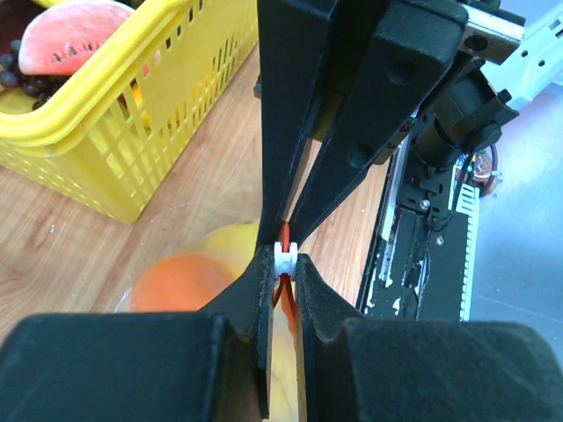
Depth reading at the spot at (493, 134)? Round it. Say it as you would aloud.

Thirty-seven centimetres

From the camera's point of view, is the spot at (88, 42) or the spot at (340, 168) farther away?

The spot at (88, 42)

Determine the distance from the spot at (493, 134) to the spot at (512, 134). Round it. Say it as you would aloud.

Twenty-two centimetres

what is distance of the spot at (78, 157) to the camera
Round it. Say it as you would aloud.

Twenty-two centimetres

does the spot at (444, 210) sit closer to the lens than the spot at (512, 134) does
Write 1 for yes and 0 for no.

1

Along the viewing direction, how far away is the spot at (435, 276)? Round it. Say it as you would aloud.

Forty-three centimetres

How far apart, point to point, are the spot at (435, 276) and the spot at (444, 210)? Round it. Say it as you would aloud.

Nine centimetres

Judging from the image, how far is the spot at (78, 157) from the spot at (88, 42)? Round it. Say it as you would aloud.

Twenty-two centimetres

